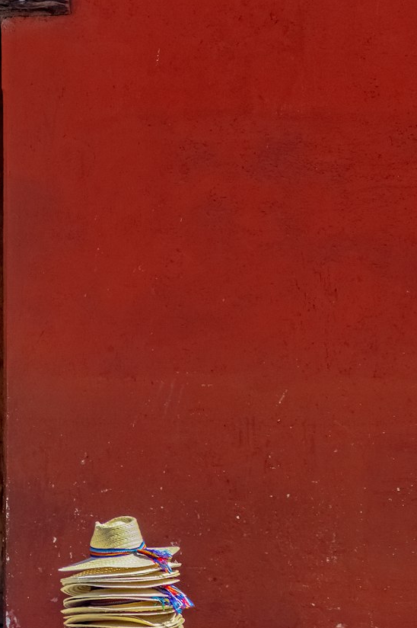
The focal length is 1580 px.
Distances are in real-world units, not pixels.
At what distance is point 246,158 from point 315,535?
1.57m

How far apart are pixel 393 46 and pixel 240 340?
4.38ft

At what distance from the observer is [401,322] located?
6.40 m

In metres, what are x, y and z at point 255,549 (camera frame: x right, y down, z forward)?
(0.19, 0.97, 6.46)

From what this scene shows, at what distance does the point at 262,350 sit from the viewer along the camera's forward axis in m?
6.49

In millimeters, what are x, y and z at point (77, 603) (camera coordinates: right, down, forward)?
(-474, 1043, 5643)

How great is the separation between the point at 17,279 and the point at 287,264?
1.16 m

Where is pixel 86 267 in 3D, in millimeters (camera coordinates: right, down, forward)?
(-514, -197, 6651)

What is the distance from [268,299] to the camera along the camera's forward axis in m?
6.50

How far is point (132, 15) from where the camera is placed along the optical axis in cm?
666

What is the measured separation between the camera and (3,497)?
7199mm

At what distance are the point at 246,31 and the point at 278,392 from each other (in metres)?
1.49

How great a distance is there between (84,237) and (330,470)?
142 cm

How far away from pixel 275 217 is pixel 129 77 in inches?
33.8

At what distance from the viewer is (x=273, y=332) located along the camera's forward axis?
21.3 ft

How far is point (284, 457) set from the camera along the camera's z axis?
6453 mm

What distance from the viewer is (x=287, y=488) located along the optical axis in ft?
21.1

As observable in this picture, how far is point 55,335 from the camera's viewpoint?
6.66m
